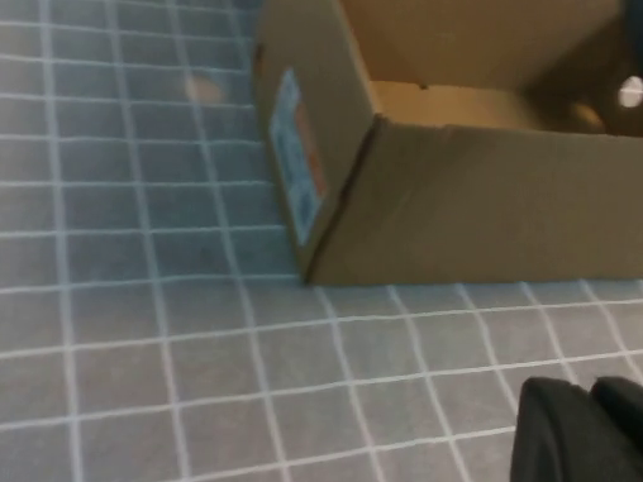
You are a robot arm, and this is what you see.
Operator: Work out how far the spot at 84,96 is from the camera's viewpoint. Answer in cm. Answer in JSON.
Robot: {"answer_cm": 51.2}
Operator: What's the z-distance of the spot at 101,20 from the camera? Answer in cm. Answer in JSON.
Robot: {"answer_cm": 57.3}
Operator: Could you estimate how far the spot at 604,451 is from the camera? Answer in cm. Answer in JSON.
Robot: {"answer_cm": 8.6}
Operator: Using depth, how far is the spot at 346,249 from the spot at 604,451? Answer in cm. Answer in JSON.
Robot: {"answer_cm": 34.8}
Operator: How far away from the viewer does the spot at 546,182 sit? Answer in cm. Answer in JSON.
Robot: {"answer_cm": 42.9}
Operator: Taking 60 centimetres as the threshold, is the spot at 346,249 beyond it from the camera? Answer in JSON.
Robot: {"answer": false}
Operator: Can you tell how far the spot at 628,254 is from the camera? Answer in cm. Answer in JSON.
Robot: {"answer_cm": 51.7}
